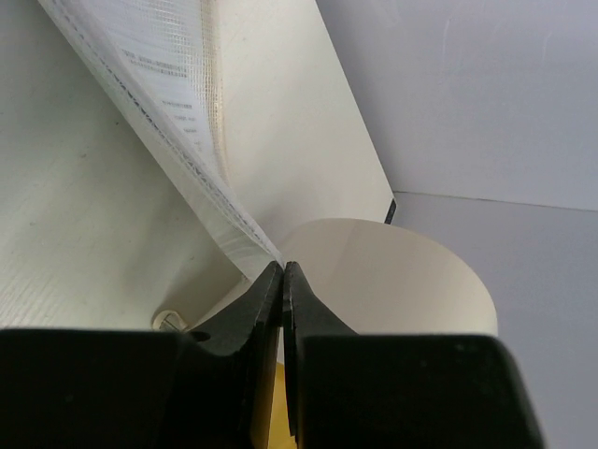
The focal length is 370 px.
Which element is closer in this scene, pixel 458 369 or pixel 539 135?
pixel 458 369

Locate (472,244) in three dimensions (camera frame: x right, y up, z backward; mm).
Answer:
(321, -27, -676)

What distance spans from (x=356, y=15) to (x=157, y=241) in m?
0.388

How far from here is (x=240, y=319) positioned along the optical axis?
88 millimetres

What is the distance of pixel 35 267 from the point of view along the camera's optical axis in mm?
233

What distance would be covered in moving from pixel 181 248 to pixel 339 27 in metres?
0.377

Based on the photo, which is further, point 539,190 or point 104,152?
point 539,190

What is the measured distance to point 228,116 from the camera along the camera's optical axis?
1.141 ft

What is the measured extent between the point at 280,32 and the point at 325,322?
0.385 m

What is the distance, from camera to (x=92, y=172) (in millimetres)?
253

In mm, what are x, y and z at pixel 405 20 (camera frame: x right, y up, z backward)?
(134, 263, -454)

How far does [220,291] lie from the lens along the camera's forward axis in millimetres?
376

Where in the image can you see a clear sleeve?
[177,122]

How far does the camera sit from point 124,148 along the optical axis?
0.882ft

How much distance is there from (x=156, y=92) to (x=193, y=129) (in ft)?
0.146

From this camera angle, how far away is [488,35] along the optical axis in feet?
1.409

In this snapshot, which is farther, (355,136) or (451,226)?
(451,226)

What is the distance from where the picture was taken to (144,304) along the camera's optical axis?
11.95 inches
